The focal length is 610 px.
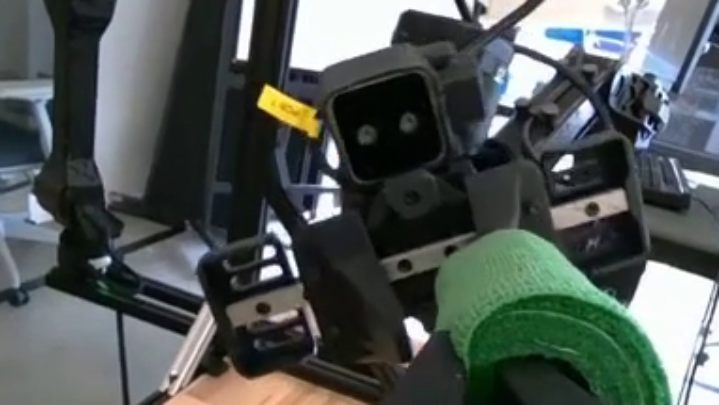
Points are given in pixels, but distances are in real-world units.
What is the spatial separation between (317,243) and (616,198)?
124 millimetres

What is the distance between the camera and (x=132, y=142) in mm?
3073

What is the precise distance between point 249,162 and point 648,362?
2.056 feet

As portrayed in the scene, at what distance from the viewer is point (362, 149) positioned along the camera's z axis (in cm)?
25.8

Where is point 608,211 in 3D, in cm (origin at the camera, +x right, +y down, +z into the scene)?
(10.4, 0.4, 24.5)

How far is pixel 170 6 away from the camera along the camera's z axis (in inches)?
117.76

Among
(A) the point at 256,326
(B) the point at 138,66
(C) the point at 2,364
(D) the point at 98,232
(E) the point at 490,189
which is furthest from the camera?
(B) the point at 138,66

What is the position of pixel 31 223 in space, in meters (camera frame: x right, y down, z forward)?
(-1.301, 0.090, 2.555)

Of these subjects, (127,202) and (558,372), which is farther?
(127,202)

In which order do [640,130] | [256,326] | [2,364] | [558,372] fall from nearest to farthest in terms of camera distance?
1. [558,372]
2. [256,326]
3. [640,130]
4. [2,364]

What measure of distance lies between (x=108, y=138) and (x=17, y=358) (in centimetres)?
131.7

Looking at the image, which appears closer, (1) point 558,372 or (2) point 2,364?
(1) point 558,372

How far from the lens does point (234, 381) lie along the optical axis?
69.9 cm

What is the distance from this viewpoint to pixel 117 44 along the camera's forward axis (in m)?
2.897

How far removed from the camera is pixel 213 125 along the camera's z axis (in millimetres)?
2859

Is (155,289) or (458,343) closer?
(458,343)

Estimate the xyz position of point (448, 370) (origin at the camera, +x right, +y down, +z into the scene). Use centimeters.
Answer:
(1.3, 2.4, 8.6)

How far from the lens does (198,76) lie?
2.925 m

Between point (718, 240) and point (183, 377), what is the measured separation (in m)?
0.779

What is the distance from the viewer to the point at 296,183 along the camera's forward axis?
0.706m

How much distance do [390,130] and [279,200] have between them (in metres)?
0.447

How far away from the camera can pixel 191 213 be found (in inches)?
120.54
